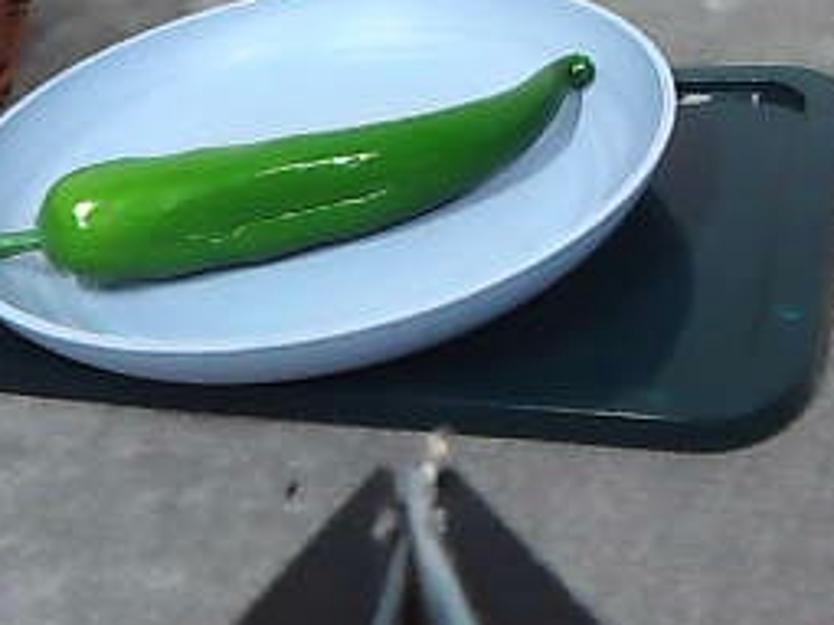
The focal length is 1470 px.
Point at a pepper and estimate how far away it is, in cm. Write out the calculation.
Position in the image: (142, 217)
Edges: (284, 140), (309, 248)
Size in pixels = sqrt((309 - 284)**2 + (248 - 140)**2) = 111 px
Real size ~ 2.9 cm
Depth = focal length * real size / size in pixels = 1470 * 2.9 / 111 = 38.4 cm
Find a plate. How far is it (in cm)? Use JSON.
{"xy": [338, 53], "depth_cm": 46.5}
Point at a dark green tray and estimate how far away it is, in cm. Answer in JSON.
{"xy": [681, 341], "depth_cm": 33.7}
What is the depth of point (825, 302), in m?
0.346
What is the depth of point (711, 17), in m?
0.484
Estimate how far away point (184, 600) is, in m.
0.301
